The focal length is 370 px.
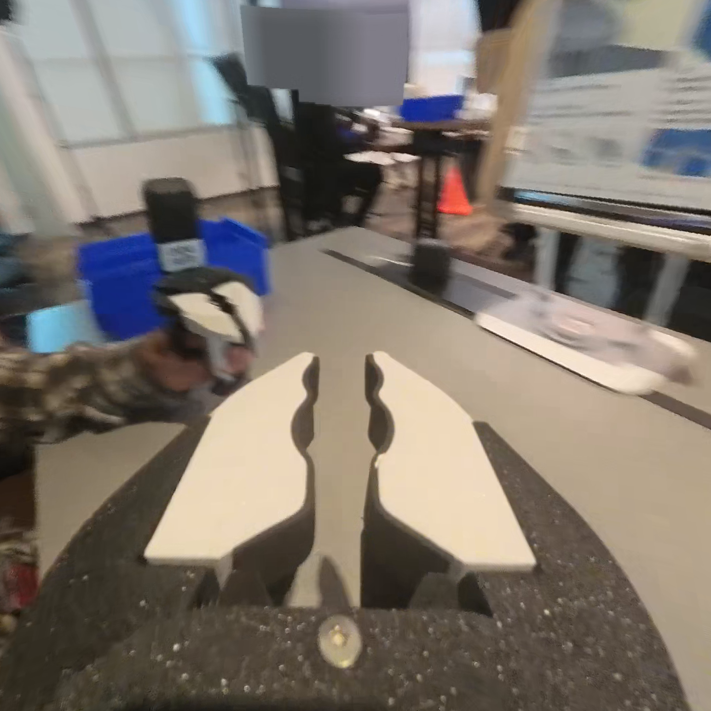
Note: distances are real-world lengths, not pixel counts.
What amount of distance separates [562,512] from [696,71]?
46.8cm

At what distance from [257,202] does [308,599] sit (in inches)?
186.52

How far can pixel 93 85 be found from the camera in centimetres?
397.3

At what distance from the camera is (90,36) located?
12.586 ft

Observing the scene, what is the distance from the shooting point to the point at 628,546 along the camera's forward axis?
0.282 meters

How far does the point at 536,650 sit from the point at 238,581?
4.3cm

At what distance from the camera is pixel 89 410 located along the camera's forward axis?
384mm

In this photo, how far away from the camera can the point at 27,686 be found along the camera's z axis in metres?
0.042

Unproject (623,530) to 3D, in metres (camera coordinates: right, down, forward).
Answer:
(0.213, 0.142, 0.294)

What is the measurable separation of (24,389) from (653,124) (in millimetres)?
685

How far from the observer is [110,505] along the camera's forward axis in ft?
0.220

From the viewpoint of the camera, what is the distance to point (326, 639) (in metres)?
0.047

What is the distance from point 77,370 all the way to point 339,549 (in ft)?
1.092

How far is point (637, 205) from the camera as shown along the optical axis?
15.82 inches

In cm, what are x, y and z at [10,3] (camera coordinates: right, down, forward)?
(-213.4, -214.2, 238.8)

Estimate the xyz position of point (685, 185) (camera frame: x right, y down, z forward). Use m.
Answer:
(0.305, -0.154, 0.372)

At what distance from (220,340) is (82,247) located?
53.0cm

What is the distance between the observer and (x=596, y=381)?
1.458 ft
